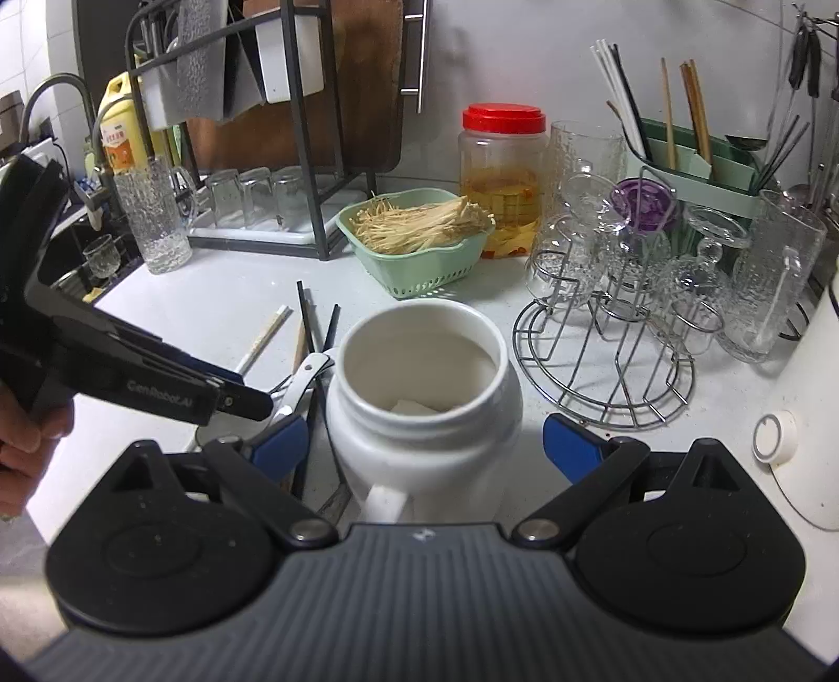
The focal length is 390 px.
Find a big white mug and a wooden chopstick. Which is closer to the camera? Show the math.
Big white mug: pixel (391, 429), depth ≈ 13.1 cm
Wooden chopstick: pixel (665, 81), depth ≈ 29.4 cm
Depths: 13.1 < 29.4
Closer to the camera: big white mug
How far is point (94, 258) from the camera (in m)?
0.53
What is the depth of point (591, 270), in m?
0.29
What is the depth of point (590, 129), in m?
0.36
